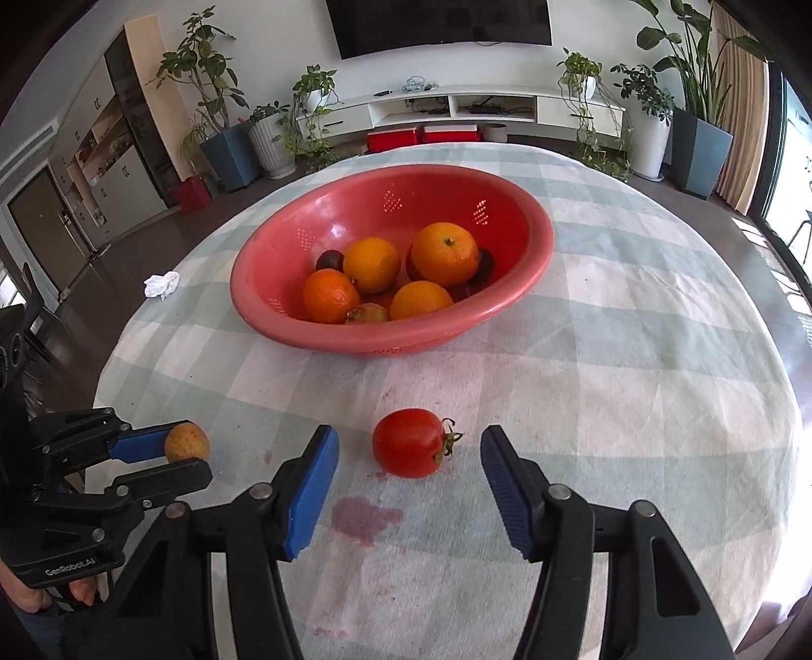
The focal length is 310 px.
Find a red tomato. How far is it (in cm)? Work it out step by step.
Position in the image: (409, 442)
Opposite edges: (374, 429), (447, 456)
Span in pixels = sqrt((447 - 374)**2 + (456 - 429)**2) = 78 px
Physical span ~ 3.3 cm
Depth = focal length * physical span / span in pixels = 310 * 3.3 / 78 = 13.1 cm
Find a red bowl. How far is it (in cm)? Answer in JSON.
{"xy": [523, 285], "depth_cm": 12.3}
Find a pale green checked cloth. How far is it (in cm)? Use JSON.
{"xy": [634, 366], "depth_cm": 14.8}
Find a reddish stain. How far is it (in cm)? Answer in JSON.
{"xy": [365, 516], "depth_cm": 13.0}
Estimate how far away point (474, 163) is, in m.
0.350
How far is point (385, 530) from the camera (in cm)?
12.5
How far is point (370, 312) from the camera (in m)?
0.168
